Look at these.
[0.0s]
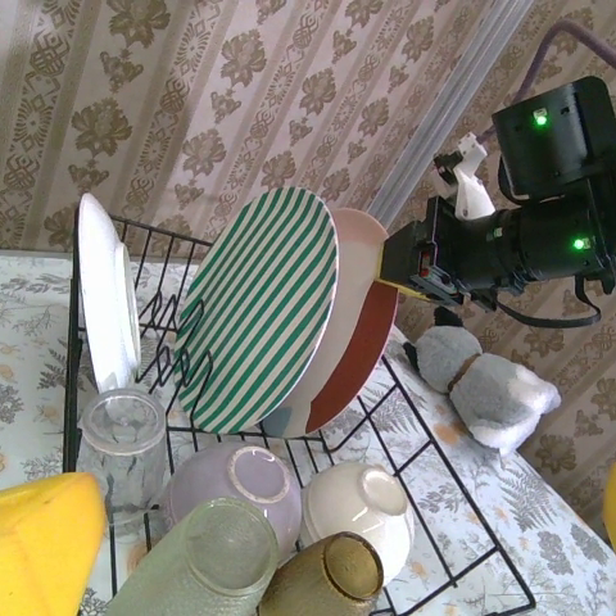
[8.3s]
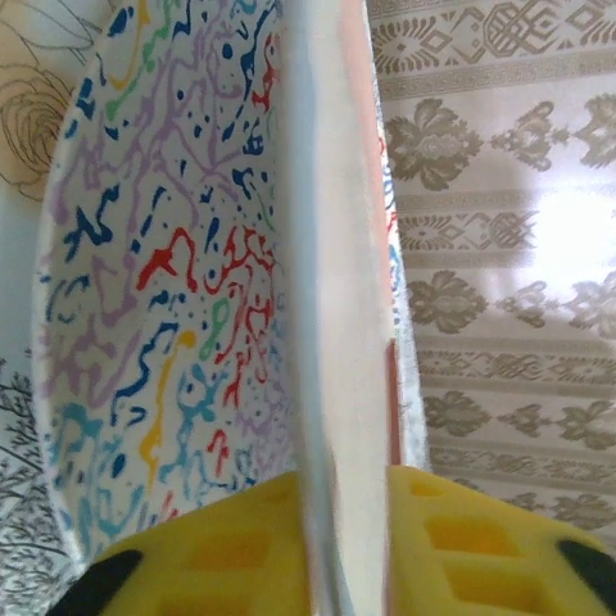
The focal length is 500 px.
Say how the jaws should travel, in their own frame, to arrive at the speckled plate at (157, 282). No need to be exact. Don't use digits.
Forty-eight millimetres to the left, twenty-three millimetres up, forty-six millimetres forward.
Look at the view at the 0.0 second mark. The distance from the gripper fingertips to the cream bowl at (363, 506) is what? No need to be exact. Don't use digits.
Three hundred fifty-four millimetres.
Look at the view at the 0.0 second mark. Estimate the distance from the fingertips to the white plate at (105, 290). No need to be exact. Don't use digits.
Three hundred twenty-nine millimetres.
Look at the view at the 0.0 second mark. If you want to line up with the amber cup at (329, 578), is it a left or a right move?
Left.
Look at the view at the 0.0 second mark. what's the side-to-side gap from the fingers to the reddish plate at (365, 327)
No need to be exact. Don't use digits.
Nineteen millimetres to the right.
